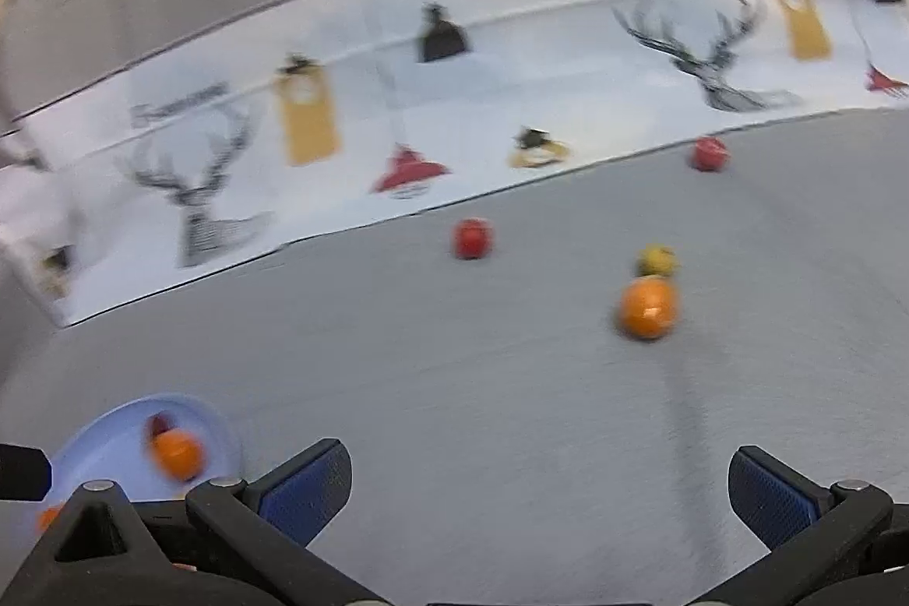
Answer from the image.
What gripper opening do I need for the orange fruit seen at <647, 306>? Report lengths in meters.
About 0.037 m
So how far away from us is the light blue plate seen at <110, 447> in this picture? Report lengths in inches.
About 13.5 in
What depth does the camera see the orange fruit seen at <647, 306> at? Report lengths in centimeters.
About 36.5 cm
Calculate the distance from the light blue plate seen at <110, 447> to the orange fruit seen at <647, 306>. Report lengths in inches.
About 16.0 in
